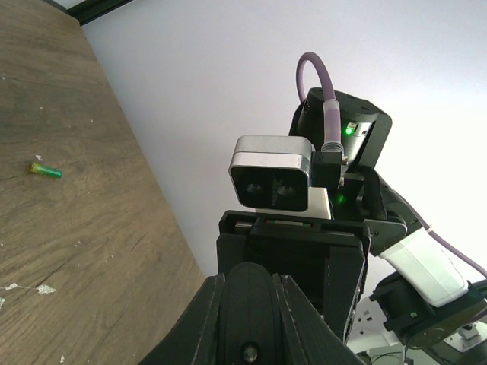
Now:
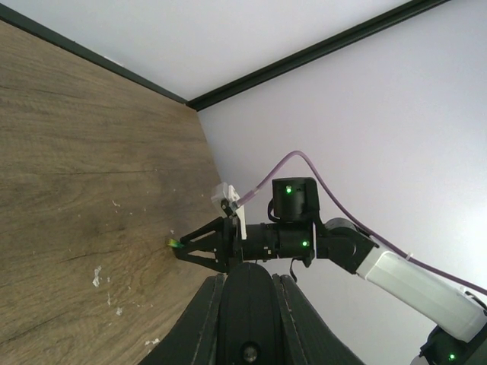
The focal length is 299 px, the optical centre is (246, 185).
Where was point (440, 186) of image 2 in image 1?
hidden
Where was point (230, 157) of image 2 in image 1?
[130, 80]
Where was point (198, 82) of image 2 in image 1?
out of view
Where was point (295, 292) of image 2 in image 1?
on the gripper
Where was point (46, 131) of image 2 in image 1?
out of view
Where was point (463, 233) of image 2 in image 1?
hidden
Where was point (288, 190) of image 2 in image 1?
moved
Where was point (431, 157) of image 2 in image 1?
[346, 70]
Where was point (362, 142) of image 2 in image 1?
[277, 57]
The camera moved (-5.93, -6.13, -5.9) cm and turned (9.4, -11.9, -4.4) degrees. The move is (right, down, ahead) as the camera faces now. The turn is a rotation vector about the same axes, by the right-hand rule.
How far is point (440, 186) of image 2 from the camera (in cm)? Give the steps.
In image 1: hidden, so can't triangulate
Estimated depth ≈ 71.0 cm
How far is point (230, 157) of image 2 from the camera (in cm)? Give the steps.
In image 1: (130, 80)
Lens distortion: small
Without the rotation = (130, 80) rotated by (-9.4, 11.9, 4.4) degrees = (206, 131)
Shift in y = 131 - 157 = -26 px
Pixels from centre = 131 - 185 = -54 px
Depth = (focal length * move down - pixels from centre * move ahead) / shift = (299 * (-6.13) - (-54) * (-5.9)) / (-26) = (-1832.87 - 318.6) / (-26) = -2151.47 / (-26) = 82.7 cm
